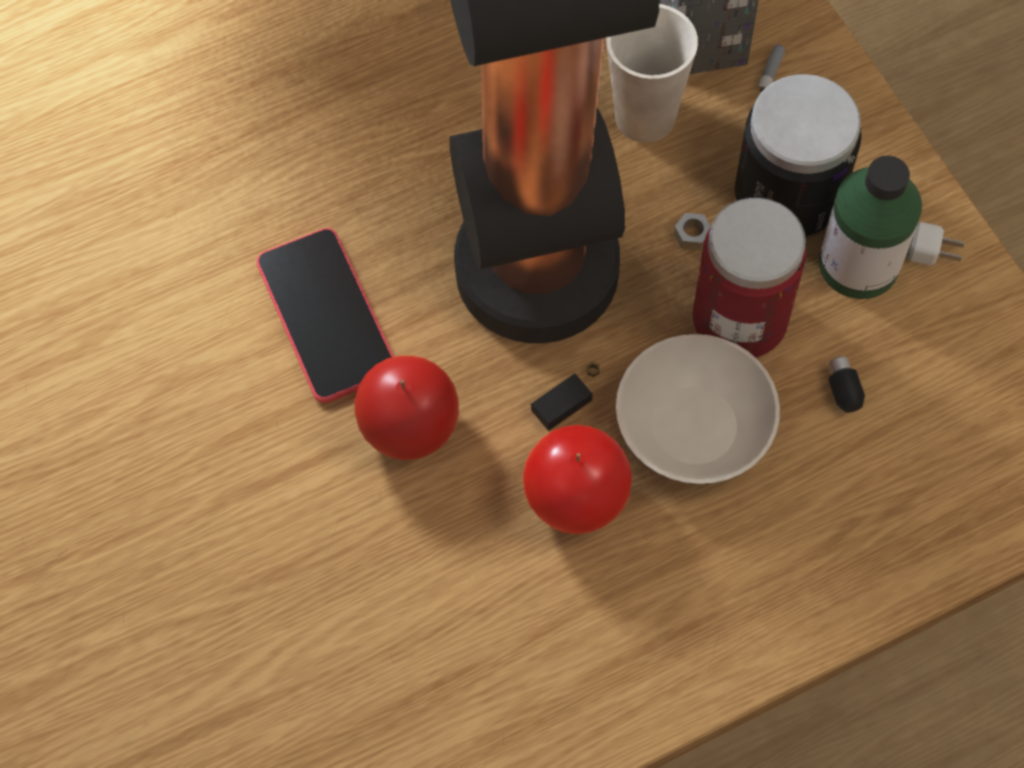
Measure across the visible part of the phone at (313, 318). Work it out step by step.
Physical size ≈ 6.7 cm
Opposite edges: (286, 331), (365, 297)
Size in pixels = √((365 − 286)² + (331 − 297)²) = 86 px
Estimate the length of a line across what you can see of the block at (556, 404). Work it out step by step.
Physical size ≈ 4.5 cm
Opposite edges: (538, 418), (585, 385)
Size in pixels = √((585 − 538)² + (418 − 385)²) = 57 px
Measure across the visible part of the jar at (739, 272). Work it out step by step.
Physical size ≈ 7.1 cm
Opposite edges: (701, 262), (797, 288)
Size in pixels = √((797 − 701)² + (288 − 262)²) = 99 px
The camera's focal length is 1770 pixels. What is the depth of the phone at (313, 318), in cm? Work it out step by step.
Depth = focal length × physical size / size in pixels = 1770 × 6.7 / 86 = 137.9 cm
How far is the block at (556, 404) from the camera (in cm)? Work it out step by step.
Depth = focal length × physical size / size in pixels = 1770 × 4.5 / 57 = 139.7 cm
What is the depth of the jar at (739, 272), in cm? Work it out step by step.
Depth = focal length × physical size / size in pixels = 1770 × 7.1 / 99 = 126.9 cm
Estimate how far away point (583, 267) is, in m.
1.359
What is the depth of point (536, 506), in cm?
126.7
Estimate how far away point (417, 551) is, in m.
1.302
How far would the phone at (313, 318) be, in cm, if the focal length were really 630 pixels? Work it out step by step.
Depth = focal length × physical size / size in pixels = 630 × 6.7 / 86 = 49.1 cm
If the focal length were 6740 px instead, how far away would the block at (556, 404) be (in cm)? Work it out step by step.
Depth = focal length × physical size / size in pixels = 6740 × 4.5 / 57 = 532.1 cm
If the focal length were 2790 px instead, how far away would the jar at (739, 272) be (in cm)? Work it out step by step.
Depth = focal length × physical size / size in pixels = 2790 × 7.1 / 99 = 200.1 cm
